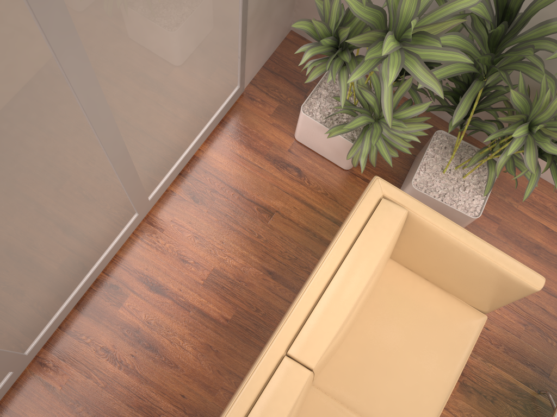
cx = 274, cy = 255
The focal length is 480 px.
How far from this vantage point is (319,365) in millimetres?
1879

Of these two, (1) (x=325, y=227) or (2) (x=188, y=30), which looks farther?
(1) (x=325, y=227)

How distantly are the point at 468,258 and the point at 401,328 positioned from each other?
469 mm

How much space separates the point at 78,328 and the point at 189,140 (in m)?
1.21

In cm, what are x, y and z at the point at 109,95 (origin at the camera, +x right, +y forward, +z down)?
(-62, 179, -59)

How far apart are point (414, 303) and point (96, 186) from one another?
5.22 ft

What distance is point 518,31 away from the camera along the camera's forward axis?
6.48ft

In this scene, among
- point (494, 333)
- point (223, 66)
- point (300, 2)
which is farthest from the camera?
point (300, 2)

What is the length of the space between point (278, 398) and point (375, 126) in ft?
4.67

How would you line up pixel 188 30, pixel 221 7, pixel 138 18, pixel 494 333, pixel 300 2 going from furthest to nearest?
pixel 300 2, pixel 494 333, pixel 221 7, pixel 188 30, pixel 138 18

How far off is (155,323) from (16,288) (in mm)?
815

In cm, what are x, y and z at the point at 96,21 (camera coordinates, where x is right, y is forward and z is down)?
(-56, 150, -73)

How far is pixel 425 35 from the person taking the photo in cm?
163

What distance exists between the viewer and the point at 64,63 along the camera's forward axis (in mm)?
1467

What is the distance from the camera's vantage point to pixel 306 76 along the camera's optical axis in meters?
3.17

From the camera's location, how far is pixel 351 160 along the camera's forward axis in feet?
9.45

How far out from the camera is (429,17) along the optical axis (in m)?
1.71

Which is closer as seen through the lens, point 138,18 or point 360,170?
point 138,18

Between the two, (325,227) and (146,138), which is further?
(325,227)

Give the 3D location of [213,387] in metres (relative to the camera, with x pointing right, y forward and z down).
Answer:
(-0.33, 2.58, 0.72)

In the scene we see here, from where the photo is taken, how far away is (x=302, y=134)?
2929 mm

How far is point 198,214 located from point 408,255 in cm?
123

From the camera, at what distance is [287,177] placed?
9.71 ft
